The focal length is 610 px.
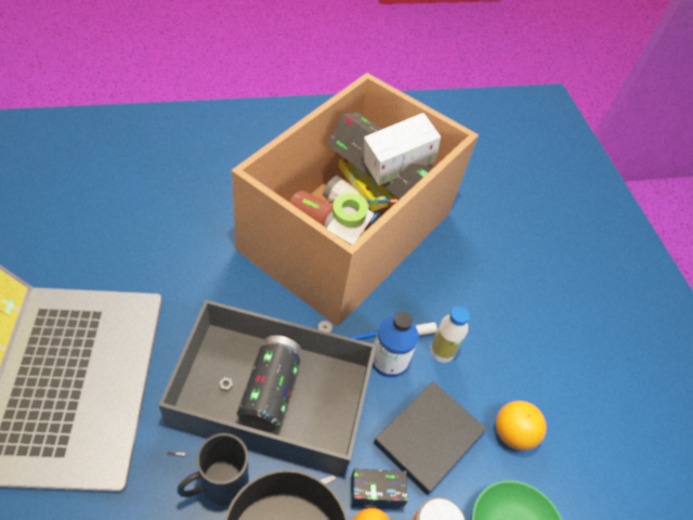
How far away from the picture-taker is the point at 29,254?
3.742 feet

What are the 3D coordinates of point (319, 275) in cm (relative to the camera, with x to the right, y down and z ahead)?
(-4.6, 2.7, 105.2)

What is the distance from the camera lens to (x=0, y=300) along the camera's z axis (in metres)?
1.011

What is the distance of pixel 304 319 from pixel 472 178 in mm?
537

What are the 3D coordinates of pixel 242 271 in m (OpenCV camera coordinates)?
(-0.202, 0.022, 1.174)

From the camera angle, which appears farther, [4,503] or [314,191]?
[314,191]

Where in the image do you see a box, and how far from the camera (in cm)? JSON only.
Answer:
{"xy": [378, 489], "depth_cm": 91.1}

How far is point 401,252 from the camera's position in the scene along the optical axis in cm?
118.8

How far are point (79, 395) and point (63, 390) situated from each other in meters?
0.029

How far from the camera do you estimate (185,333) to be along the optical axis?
1.079 metres

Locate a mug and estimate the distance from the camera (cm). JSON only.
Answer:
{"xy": [221, 467], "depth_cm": 94.2}

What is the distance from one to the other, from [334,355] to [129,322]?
1.203 feet

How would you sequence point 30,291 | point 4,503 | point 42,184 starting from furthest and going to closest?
point 42,184, point 30,291, point 4,503

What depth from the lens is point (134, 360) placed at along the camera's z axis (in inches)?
40.28

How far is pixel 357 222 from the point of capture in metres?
1.070

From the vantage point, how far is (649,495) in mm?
1006

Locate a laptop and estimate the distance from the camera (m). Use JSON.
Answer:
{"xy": [0, 374], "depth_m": 0.976}

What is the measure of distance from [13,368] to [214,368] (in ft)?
1.089

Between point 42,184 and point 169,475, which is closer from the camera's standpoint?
point 169,475

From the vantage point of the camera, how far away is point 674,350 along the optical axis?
46.45 inches
